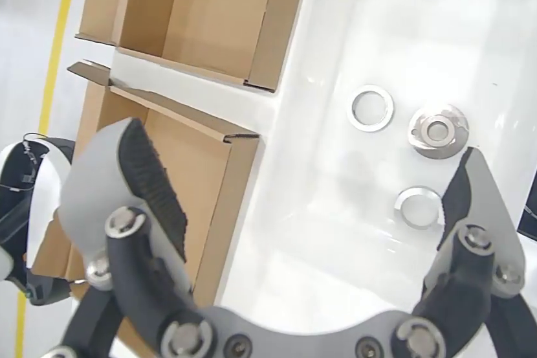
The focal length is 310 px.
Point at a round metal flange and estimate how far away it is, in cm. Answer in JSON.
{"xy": [438, 131], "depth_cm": 29.3}
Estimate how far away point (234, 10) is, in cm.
40.3
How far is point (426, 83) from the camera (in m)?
0.312
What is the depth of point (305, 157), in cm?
36.6
